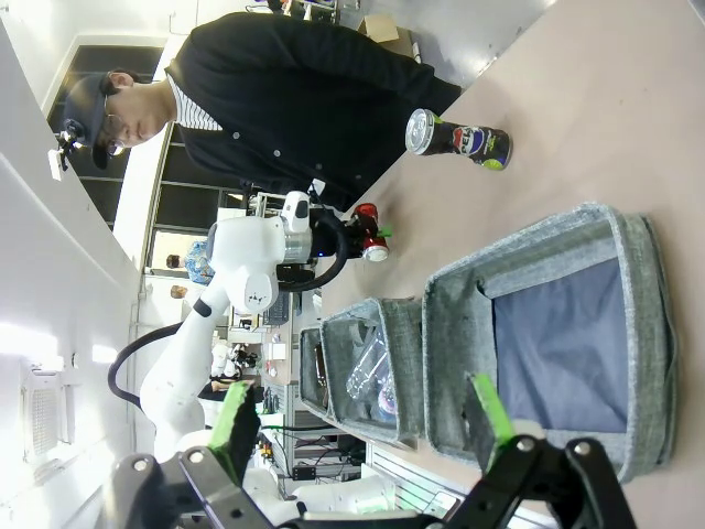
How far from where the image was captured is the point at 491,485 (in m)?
0.080

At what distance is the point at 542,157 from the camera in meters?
0.414

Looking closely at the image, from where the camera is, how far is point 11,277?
188.3 cm

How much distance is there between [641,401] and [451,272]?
26.6 cm

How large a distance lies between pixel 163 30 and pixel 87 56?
1.069 metres

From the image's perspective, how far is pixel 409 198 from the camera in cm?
74.3

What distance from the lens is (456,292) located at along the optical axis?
497 mm

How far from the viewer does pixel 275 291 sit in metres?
0.678

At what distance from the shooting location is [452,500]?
26.98 inches

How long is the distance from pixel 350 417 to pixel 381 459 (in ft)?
1.214

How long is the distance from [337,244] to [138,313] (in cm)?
542.6

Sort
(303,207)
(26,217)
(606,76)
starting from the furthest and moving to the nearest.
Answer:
1. (26,217)
2. (303,207)
3. (606,76)

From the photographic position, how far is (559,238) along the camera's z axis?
33.1 cm

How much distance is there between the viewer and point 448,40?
1986 mm

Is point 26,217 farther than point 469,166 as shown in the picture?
Yes

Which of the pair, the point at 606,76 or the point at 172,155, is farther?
the point at 172,155

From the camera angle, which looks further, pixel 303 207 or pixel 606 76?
pixel 303 207

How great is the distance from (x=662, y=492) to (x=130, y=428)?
5.827 meters

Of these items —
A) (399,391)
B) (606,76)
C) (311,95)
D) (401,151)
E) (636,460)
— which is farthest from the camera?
(401,151)

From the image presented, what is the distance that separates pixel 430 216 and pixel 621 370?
42.9 cm

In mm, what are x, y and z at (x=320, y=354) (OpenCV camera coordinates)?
(-90, 220, 1059)

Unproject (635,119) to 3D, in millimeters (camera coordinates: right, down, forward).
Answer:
(267, -146, 288)

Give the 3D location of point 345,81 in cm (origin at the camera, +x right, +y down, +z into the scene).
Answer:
(-1.7, -40.3, 76.4)
